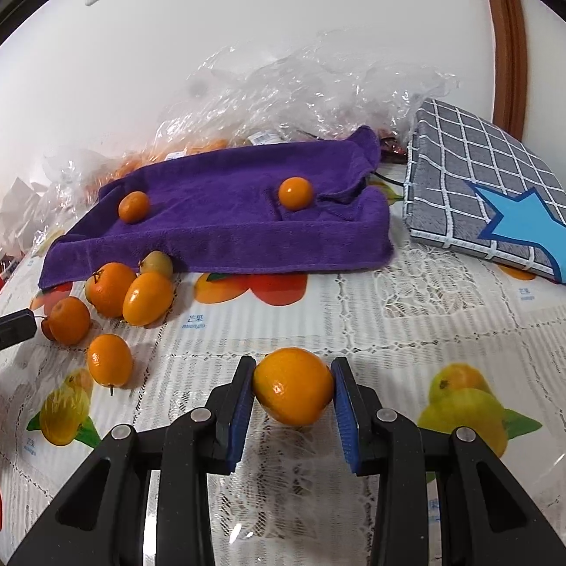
Question: A shout from the camera bounces off each object. Which of the blue star or the orange fruit at (291,382) sends its echo back slower?
Answer: The blue star

Question: Of two statements, 'the blue star is left of the centre' and 'the blue star is right of the centre', which is false, the first or the second?
Answer: The first

Question: Is the orange fruit at (291,382) the wrong answer to 'which is more to the right in this image, the orange fruit at (291,382) or the blue star?'
Answer: Yes

Question: If depth is the z coordinate along the optical axis, pointing away from the lens, is the depth of the orange fruit at (291,382) lower than that of the blue star?
Answer: Yes

Question: If this picture were rotated 90 degrees counterclockwise, which of the blue star or the orange fruit at (291,382) would be further left?
Answer: The blue star

